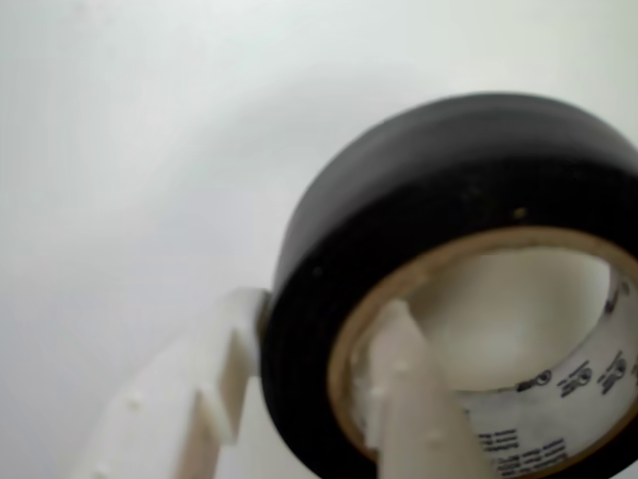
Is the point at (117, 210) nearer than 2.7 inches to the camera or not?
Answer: No.
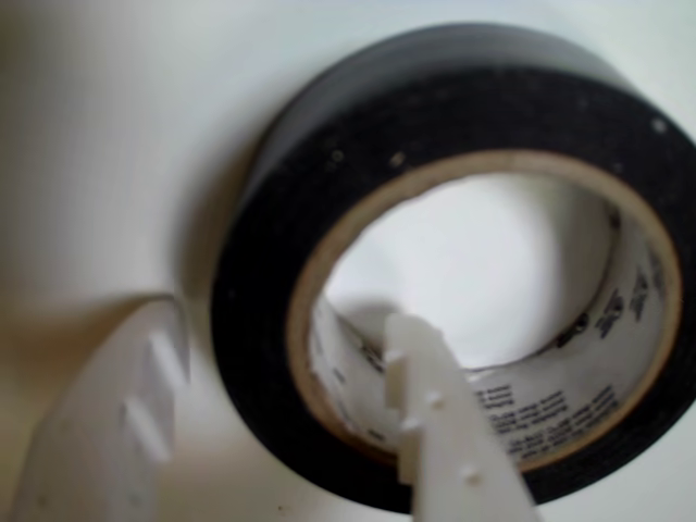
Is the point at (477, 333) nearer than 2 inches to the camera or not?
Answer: No.
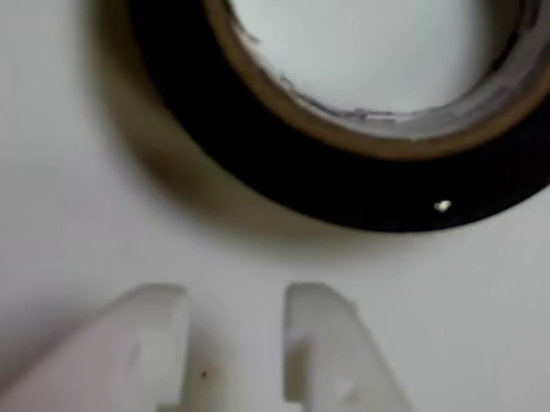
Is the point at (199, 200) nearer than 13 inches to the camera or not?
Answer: Yes.
